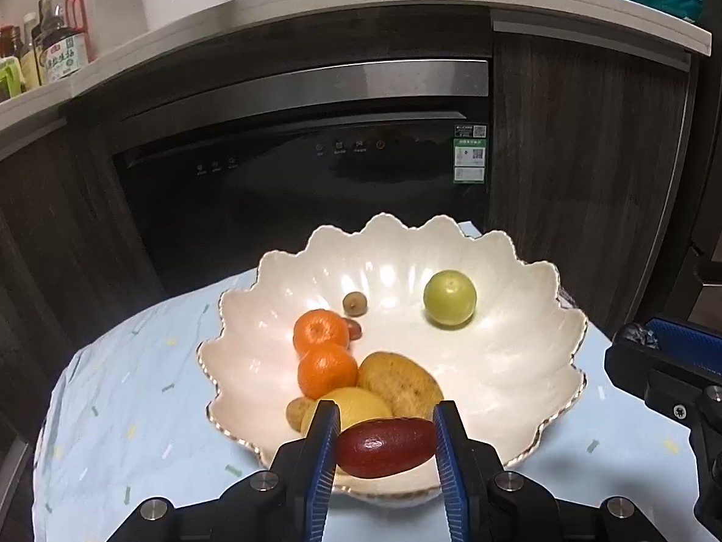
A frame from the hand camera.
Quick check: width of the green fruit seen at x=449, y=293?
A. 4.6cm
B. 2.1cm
A. 4.6cm
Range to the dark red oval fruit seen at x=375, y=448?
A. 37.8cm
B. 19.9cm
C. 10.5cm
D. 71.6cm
C. 10.5cm
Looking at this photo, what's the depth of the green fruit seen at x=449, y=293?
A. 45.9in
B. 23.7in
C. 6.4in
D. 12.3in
D. 12.3in
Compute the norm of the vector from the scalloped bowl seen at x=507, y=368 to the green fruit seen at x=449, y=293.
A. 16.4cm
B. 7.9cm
B. 7.9cm
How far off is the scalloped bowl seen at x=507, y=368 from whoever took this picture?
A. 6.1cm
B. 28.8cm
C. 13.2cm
B. 28.8cm
